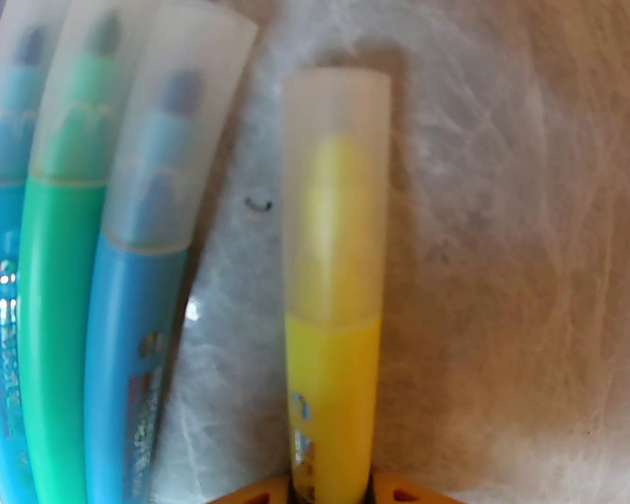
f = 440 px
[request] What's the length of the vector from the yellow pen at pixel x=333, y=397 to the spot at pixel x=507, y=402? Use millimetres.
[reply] 41mm
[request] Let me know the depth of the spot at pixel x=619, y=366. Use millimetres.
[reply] 79mm
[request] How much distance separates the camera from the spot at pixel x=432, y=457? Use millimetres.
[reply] 85mm
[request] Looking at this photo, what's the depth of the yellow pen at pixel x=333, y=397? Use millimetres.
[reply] 66mm
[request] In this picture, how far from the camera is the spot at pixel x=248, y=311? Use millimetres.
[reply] 75mm
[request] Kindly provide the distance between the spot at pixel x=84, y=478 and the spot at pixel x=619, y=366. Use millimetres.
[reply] 123mm
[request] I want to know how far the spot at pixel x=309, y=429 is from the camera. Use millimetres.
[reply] 69mm
